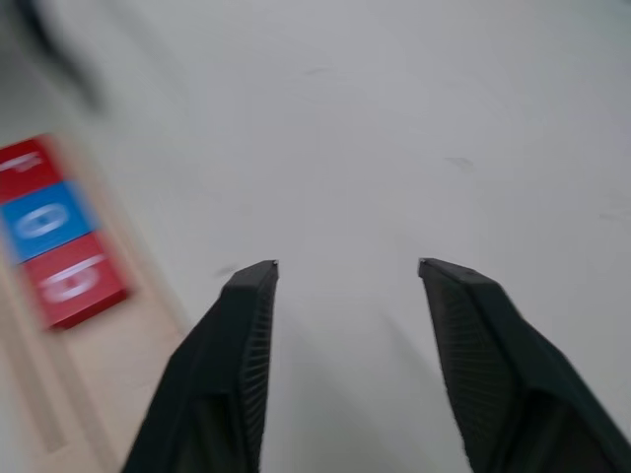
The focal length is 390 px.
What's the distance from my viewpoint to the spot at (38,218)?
16.4 cm
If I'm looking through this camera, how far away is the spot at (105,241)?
16.7 cm
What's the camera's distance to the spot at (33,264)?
15.4 cm
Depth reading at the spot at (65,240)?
16.1 cm
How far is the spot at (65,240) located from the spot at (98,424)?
7.4 cm
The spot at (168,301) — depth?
16.3 cm
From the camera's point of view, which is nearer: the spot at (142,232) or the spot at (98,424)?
the spot at (98,424)
